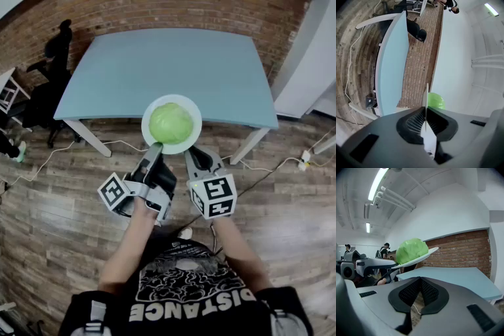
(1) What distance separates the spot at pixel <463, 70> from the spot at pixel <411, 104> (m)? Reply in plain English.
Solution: Approximately 1.71m.
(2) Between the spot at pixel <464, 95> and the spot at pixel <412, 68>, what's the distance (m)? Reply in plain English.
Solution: That's roughly 1.89m.
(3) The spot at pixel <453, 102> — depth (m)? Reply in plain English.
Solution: That's 1.27m.
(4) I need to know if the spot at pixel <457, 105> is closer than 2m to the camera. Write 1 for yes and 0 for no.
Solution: 1
